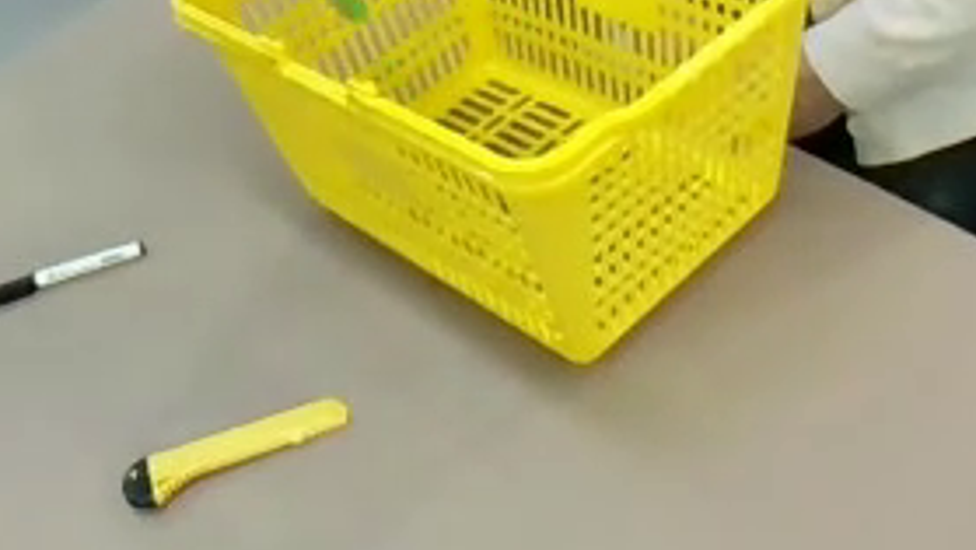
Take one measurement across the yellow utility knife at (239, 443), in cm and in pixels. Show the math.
Physical span ≈ 14.3 cm
Edge pixels: (124, 495), (338, 400)
Apparent span = √((338 - 124)² + (495 - 400)²) = 234 px
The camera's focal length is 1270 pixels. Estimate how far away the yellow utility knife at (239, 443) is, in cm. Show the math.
Distance from the camera = focal length · physical span / apparent span = 1270 · 14.3 / 234 = 77.6 cm
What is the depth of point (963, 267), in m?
0.70
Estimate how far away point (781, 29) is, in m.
0.64
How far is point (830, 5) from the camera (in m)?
0.80
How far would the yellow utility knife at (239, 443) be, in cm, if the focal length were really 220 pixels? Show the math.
Distance from the camera = focal length · physical span / apparent span = 220 · 14.3 / 234 = 13.4 cm
